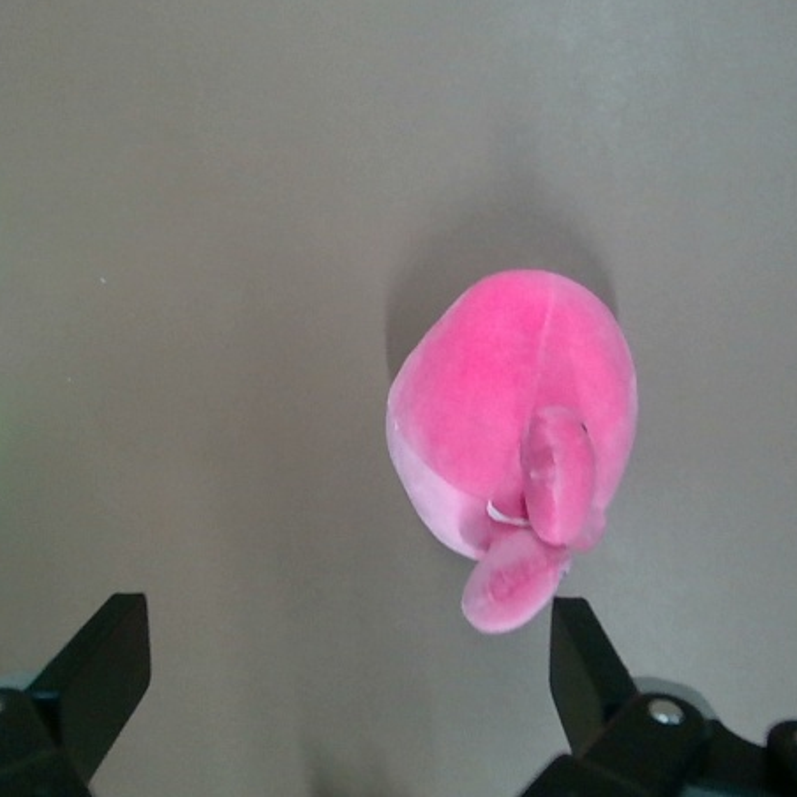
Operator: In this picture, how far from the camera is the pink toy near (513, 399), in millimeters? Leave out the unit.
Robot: 359
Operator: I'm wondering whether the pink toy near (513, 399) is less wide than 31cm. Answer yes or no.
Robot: Yes.
